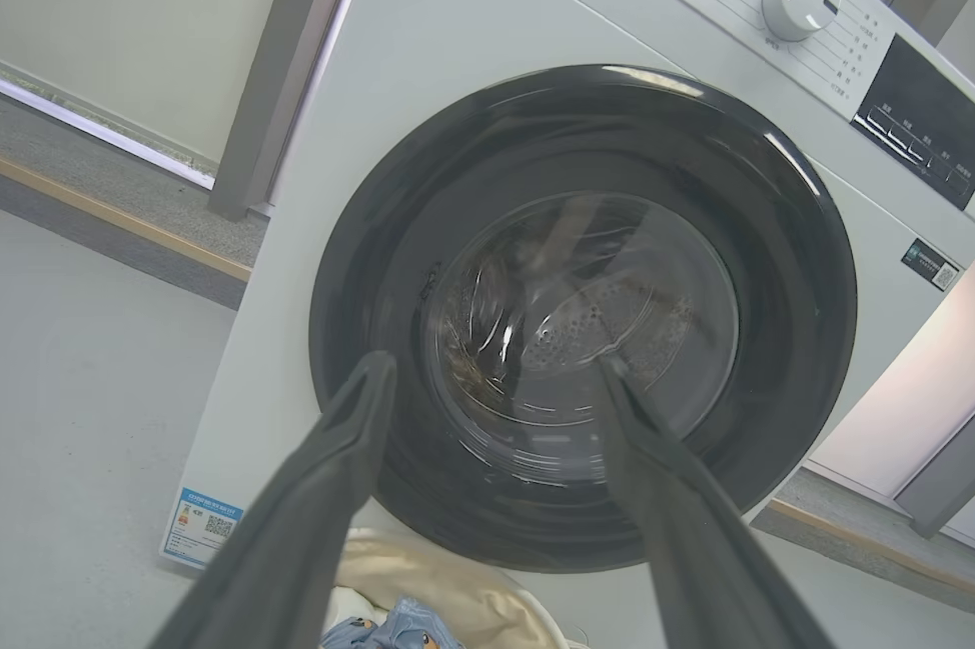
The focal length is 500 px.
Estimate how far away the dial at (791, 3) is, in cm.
41.7
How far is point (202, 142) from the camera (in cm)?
117.6
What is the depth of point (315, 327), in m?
0.437
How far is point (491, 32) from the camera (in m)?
0.400
